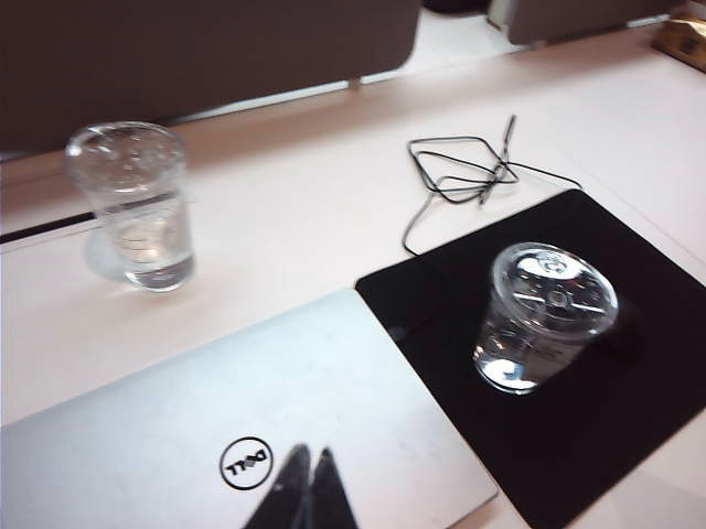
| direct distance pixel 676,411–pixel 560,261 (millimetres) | 201 |
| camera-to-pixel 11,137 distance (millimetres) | 582 |
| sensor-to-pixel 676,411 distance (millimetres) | 472 |
